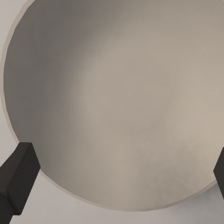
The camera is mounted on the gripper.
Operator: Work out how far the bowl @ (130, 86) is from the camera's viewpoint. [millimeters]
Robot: ~172 mm
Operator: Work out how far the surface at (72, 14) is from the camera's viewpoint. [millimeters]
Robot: ~148 mm
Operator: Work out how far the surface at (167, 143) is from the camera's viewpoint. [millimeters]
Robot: ~179 mm
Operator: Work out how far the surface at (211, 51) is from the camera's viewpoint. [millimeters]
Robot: ~141 mm
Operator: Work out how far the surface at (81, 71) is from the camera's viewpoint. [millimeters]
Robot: ~176 mm
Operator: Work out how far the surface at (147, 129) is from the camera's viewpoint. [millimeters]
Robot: ~182 mm
